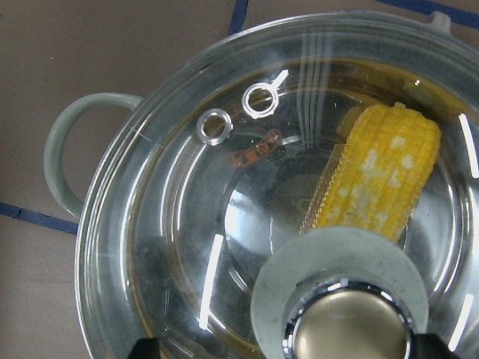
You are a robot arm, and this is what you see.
Which way is the corn at (381, 171), left or right of the gripper jaws? Tell me briefly. The corn at (381, 171)? right.
How far must you still advance to be level with the corn at (381, 171)? Tell me briefly. Estimated 7.3 cm.
Teleop check: in the wrist view, should I jog up or down to line up with the corn at (381, 171), and how far? Tell me briefly. About 6.3 cm up.
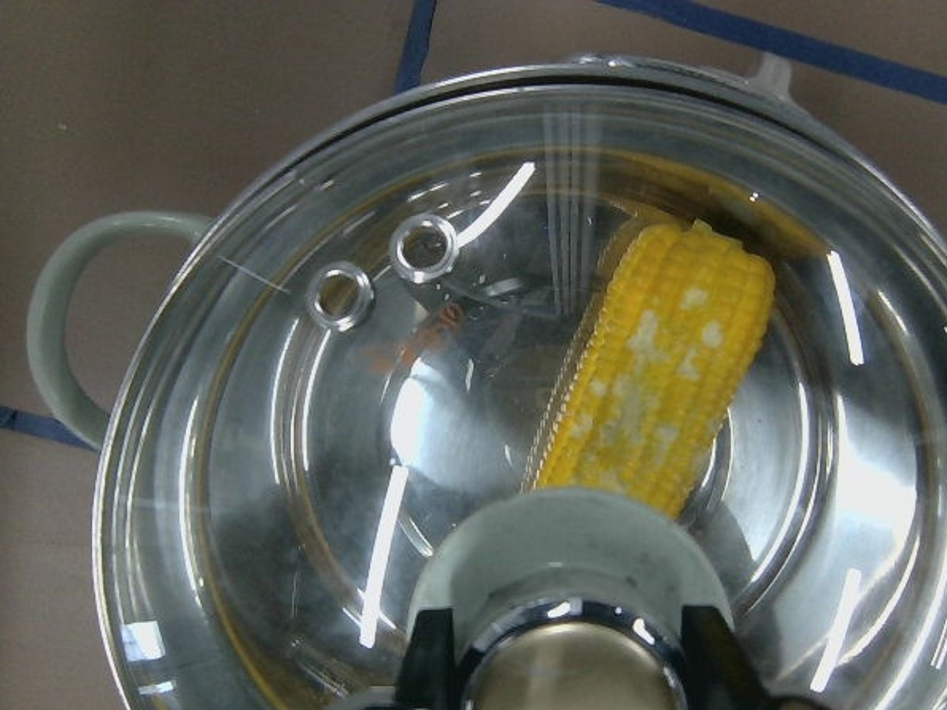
Which way is the corn at (684, 313), left or right of the gripper jaws? Tell me briefly. The corn at (684, 313)? right.
How far must you still advance to be level with the corn at (684, 313)? Tell me briefly. Estimated 6.5 cm.
Teleop check: in the wrist view, should I jog up or down to line up with the corn at (684, 313), and how far? Tell me briefly. About 7.1 cm up.
